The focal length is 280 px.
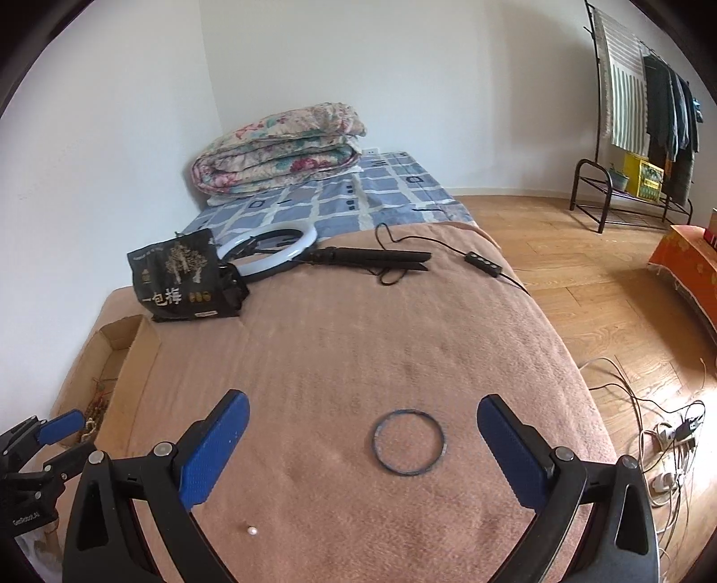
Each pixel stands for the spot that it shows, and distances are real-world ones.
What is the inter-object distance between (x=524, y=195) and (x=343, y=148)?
1314mm

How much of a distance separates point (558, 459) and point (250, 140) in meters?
1.172

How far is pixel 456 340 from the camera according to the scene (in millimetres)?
323

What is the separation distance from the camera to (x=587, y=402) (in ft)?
0.749

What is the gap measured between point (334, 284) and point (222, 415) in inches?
14.58

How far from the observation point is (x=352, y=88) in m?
1.109

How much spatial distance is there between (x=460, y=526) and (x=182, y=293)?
50.3cm

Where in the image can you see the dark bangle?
(409, 442)

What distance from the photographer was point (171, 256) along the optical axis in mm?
373

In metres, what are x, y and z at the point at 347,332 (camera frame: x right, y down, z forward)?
(-0.017, 0.028, 0.361)

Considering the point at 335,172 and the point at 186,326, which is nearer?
the point at 186,326

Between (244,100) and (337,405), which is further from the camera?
(244,100)

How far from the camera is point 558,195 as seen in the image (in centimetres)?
146.5

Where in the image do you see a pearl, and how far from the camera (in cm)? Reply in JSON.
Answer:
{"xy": [252, 530], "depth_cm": 18.0}

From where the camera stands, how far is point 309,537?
18.0cm

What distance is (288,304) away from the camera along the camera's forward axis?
0.425 m

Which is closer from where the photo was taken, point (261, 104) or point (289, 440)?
point (289, 440)

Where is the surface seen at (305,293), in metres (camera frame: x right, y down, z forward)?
(-0.089, -0.029, 0.439)

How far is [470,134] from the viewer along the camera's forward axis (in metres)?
1.275
